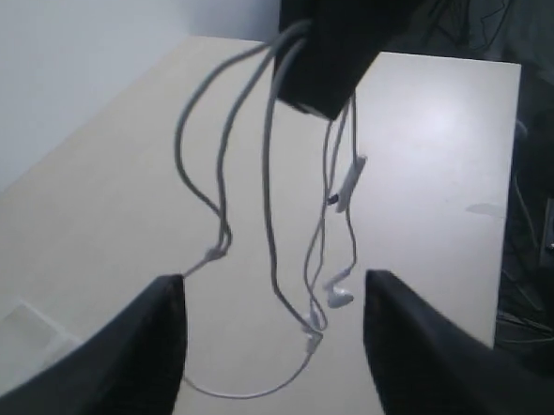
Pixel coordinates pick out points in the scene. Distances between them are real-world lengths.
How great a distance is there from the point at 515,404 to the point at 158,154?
0.726 m

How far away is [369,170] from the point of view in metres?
0.668

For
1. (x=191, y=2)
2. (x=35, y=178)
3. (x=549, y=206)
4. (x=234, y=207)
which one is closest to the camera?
(x=549, y=206)

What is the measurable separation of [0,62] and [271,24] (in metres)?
0.989

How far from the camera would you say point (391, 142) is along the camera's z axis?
0.708m

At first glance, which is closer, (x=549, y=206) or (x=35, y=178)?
(x=549, y=206)

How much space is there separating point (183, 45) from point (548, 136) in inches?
58.95

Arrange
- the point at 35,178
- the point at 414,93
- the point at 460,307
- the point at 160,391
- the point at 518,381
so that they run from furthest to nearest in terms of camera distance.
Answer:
the point at 414,93 > the point at 35,178 > the point at 460,307 > the point at 160,391 > the point at 518,381

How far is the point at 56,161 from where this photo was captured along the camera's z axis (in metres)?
0.757

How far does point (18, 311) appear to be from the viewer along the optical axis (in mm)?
549

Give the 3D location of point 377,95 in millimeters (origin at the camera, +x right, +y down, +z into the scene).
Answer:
(177, -196, 804)

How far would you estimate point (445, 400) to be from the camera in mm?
72

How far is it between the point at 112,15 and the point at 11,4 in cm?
20.8

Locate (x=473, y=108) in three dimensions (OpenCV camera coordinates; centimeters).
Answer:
(31.6, -16.0, 74.8)

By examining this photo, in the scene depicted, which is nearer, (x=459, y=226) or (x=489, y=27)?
(x=459, y=226)

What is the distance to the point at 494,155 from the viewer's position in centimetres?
66.6

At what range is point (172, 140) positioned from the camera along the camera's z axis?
76.9 cm

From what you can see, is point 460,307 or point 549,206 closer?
point 460,307

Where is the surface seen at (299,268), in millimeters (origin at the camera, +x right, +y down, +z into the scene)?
(26, 72, 556)

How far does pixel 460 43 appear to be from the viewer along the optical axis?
2293 mm

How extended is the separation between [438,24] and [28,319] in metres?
2.390

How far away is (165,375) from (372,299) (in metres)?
0.049

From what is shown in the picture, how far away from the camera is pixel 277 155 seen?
713mm
